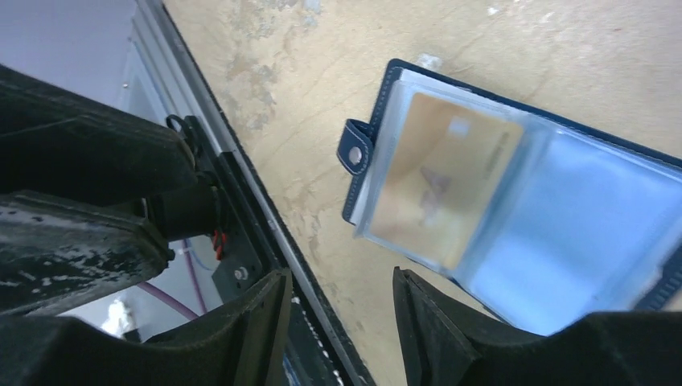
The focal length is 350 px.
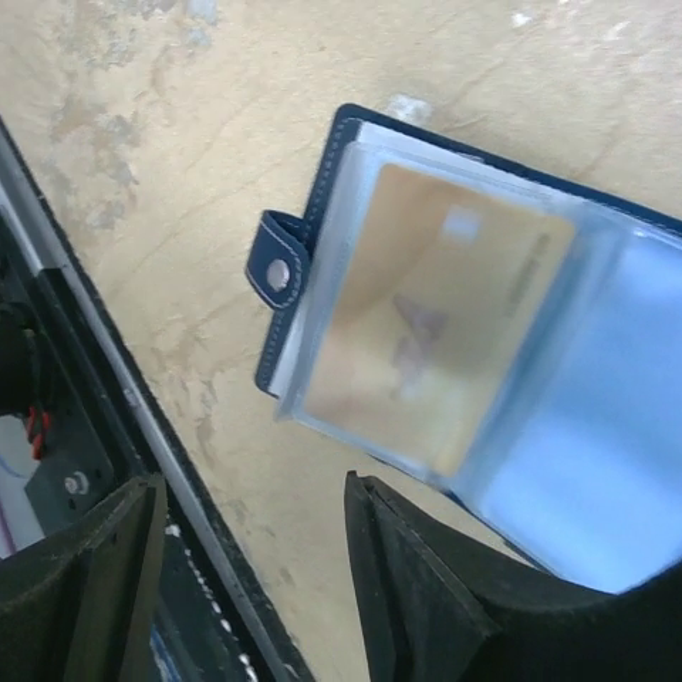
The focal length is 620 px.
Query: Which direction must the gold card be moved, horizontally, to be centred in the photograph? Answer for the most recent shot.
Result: Left.
